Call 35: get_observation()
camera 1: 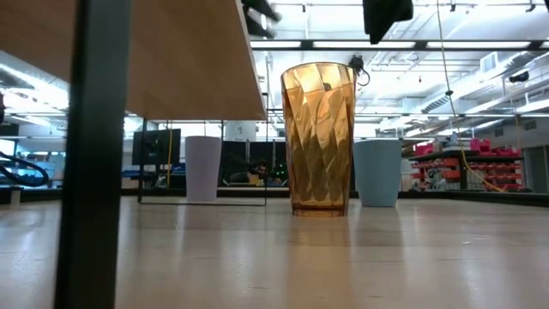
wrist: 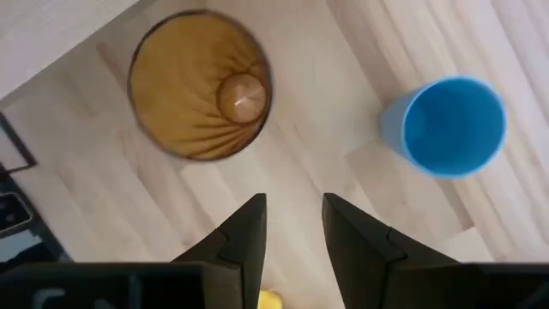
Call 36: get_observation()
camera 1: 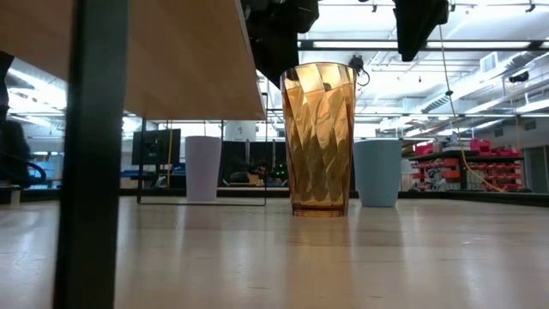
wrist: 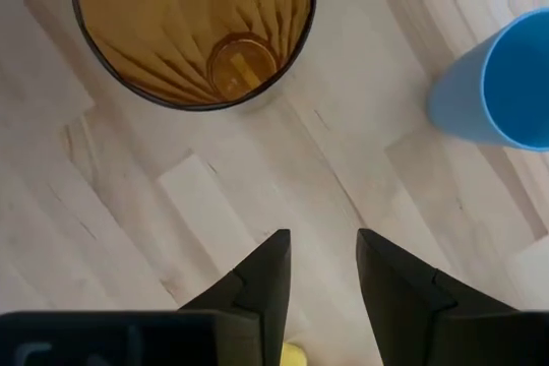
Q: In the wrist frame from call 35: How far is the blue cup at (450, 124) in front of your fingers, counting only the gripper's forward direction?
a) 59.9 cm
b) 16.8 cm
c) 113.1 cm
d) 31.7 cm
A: b
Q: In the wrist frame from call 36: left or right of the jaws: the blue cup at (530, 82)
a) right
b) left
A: a
